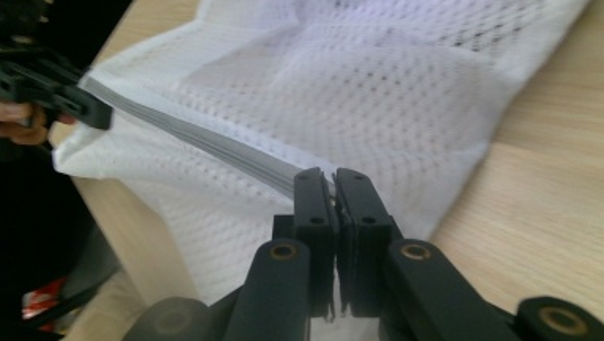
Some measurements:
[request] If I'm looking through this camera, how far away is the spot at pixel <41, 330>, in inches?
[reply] I'd say 18.6 in.
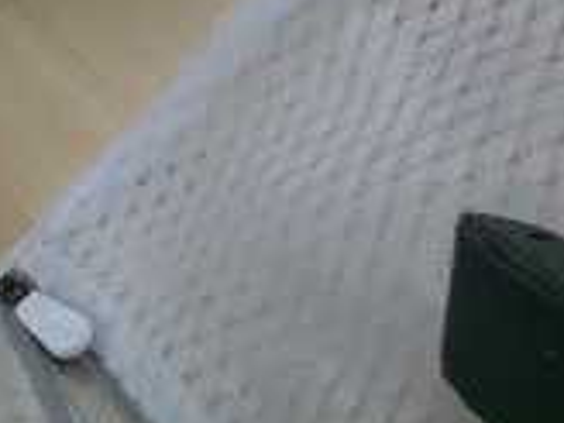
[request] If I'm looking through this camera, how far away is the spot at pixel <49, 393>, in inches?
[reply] I'd say 6.2 in.
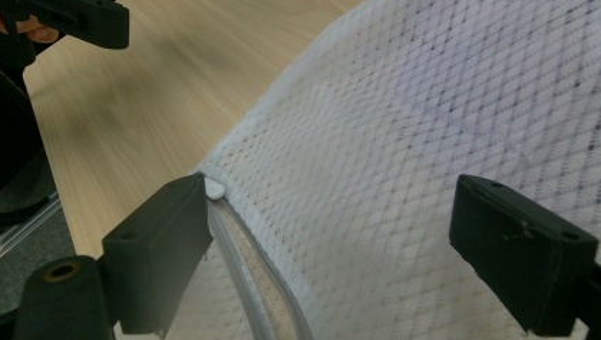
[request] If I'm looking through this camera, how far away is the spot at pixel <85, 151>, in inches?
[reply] I'd say 10.2 in.
